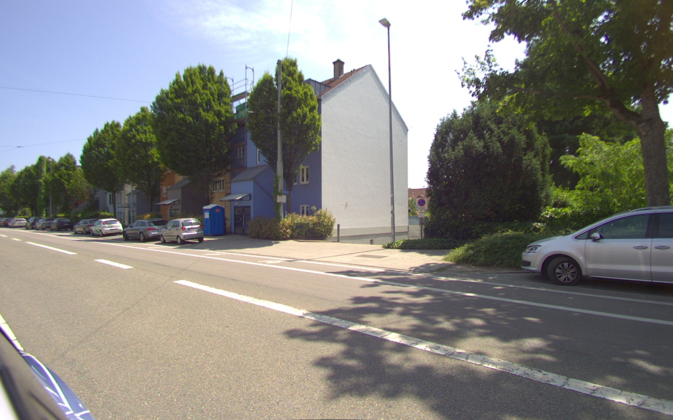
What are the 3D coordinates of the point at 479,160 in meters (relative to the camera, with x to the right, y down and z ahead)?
(6.15, -1.95, 14.51)

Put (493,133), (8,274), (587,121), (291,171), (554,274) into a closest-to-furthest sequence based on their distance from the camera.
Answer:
(554,274)
(8,274)
(493,133)
(291,171)
(587,121)

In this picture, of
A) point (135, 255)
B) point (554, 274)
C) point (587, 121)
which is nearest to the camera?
point (554, 274)

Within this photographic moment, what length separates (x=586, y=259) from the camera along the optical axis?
24.5ft

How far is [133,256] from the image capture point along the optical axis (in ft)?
44.7

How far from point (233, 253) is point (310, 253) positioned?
150 inches

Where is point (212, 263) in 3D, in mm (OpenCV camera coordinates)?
(-3817, 1721, 11246)

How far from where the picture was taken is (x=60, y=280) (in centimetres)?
806

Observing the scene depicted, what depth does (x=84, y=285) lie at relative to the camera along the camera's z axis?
7384mm

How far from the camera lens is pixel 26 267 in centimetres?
1047

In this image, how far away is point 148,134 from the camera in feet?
115

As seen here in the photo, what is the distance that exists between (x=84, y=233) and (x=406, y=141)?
106 feet

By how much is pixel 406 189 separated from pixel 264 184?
13.6 m

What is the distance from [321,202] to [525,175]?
12.9 m

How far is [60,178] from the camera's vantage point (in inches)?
2104

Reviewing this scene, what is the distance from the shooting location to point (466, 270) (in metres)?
10.1

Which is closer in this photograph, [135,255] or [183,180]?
[135,255]

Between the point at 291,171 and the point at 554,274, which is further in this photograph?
the point at 291,171

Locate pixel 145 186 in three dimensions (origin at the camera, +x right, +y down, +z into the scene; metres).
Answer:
(-19.26, -2.25, 36.29)

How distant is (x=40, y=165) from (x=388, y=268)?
71861mm

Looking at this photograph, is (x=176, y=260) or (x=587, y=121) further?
(x=587, y=121)

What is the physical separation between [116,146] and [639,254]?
1884 inches

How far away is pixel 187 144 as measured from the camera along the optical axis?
25878mm
